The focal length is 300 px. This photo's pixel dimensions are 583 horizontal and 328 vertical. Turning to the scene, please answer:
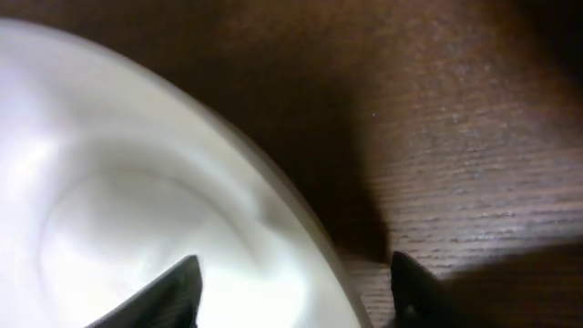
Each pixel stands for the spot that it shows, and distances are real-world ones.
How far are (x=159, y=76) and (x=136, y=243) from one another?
0.067m

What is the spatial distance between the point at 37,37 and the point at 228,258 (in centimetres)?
11.3

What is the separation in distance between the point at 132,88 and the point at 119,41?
22 millimetres

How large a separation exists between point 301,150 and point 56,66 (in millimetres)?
98

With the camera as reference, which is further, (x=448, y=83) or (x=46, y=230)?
(x=46, y=230)

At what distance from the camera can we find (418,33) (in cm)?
8.9

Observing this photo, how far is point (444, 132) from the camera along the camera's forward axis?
0.092 m

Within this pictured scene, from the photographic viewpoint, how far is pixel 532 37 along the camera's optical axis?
0.270ft

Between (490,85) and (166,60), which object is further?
(166,60)

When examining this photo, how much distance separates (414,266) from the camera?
0.083 m

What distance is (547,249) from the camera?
0.297ft

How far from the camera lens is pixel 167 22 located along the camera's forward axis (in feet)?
0.350

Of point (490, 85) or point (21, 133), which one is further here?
point (21, 133)

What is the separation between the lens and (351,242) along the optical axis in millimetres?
105

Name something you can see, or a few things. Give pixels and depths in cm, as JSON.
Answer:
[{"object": "bowl", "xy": [137, 200], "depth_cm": 11.5}]

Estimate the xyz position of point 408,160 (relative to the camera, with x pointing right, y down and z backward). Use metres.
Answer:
(0.039, -0.001, -0.096)

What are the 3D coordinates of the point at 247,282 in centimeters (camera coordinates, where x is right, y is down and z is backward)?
(-1.6, 4.5, -11.1)

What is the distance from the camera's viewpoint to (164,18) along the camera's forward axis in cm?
10.7
